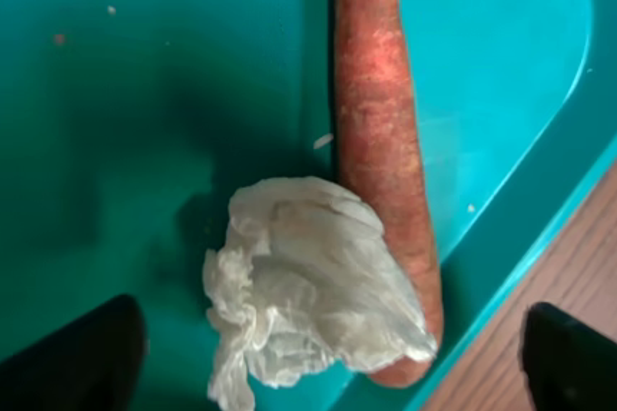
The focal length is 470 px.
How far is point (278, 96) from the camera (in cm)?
11.8
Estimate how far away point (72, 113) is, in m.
0.105
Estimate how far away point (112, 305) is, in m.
0.085
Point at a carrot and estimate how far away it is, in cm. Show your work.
Position in the image: (372, 82)
Edges: (336, 128), (414, 117)
Size in pixels = sqrt((414 - 336)^2 + (128 - 117)^2) = 79 px
Real size ≈ 1.9 cm
Distance = focal length * real size / size in pixels = 470 * 1.9 / 79 = 11.3 cm
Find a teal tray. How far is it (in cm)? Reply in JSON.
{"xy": [102, 63], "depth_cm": 10.4}
